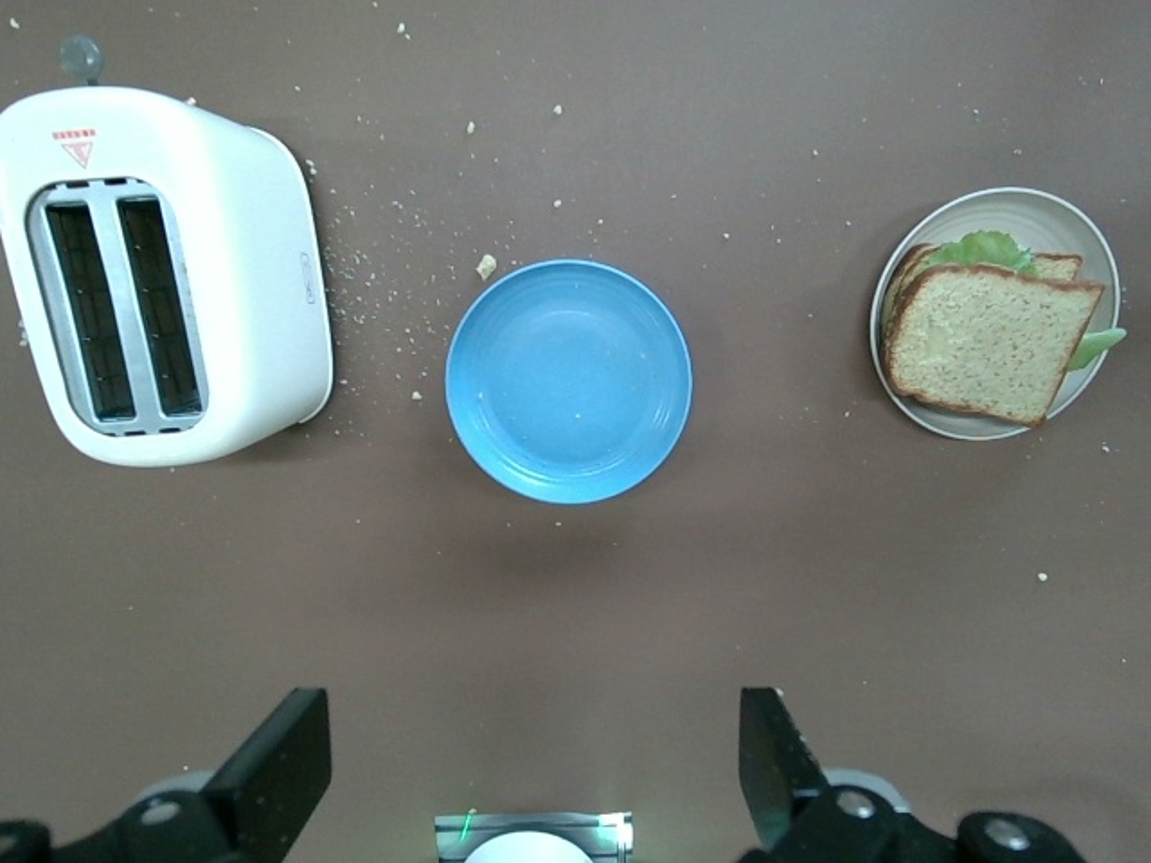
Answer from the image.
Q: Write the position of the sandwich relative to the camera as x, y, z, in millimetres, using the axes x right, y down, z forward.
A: (299, -87, 513)
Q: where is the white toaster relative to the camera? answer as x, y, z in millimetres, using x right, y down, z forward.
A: (-256, -127, 416)
